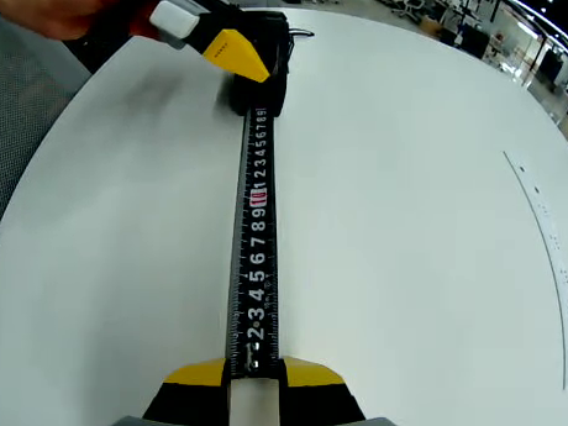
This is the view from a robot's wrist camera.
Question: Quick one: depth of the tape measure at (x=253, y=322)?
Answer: roughly 0.118 m

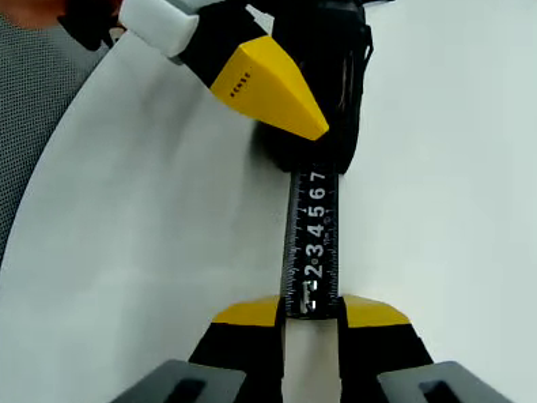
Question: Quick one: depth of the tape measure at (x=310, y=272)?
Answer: roughly 0.116 m

